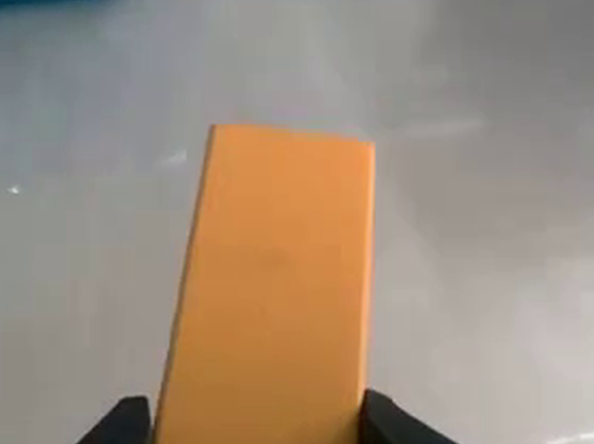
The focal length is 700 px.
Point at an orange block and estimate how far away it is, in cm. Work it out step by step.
Pixel: (262, 387)
Edges: (180, 289), (368, 314)
Span in pixels = sqrt((368 - 180)^2 + (314 - 289)^2) = 190 px
True span ≈ 2.9 cm
Depth = focal length * true span / span in pixels = 700 * 2.9 / 190 = 10.7 cm
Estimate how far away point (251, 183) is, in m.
0.115
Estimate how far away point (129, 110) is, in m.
0.189
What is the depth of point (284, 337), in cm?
10.3
